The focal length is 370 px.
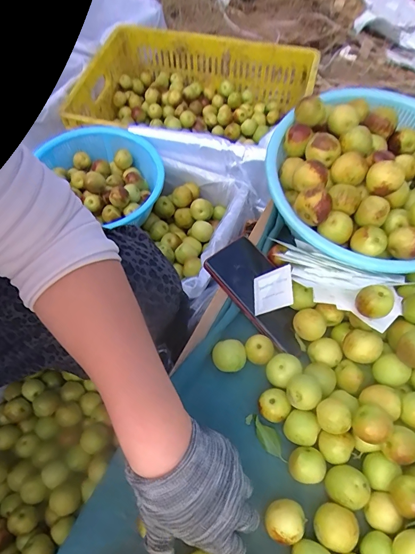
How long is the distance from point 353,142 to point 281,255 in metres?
0.156

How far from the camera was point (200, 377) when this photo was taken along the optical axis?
429 mm

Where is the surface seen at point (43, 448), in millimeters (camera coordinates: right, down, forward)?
(-242, 253, 521)

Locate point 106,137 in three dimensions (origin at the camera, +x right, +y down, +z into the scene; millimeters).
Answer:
(-211, -289, 784)

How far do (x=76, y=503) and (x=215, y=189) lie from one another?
596 millimetres

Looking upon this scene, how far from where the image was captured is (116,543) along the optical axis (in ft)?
1.105

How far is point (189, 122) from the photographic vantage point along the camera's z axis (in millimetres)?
936

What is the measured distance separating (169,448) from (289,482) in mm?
180

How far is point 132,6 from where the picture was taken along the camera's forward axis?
104.7cm

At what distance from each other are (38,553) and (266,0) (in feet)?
7.358

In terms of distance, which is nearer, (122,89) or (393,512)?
(393,512)

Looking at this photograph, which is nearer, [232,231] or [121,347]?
[121,347]

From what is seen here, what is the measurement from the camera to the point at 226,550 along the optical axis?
0.913ft

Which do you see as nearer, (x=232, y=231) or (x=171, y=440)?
(x=171, y=440)

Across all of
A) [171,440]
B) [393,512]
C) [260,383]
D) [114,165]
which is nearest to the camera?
[171,440]

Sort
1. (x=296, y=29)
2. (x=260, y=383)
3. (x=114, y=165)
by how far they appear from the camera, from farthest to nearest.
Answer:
(x=296, y=29) → (x=114, y=165) → (x=260, y=383)

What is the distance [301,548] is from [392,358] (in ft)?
0.676

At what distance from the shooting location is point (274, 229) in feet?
1.731

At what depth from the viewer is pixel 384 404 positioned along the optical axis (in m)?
0.371

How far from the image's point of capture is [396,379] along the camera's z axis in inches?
15.26

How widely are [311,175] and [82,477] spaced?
49.5 centimetres

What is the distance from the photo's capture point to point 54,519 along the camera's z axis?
0.473m

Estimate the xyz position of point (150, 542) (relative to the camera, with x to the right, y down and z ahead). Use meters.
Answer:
(-0.046, 0.214, 0.283)
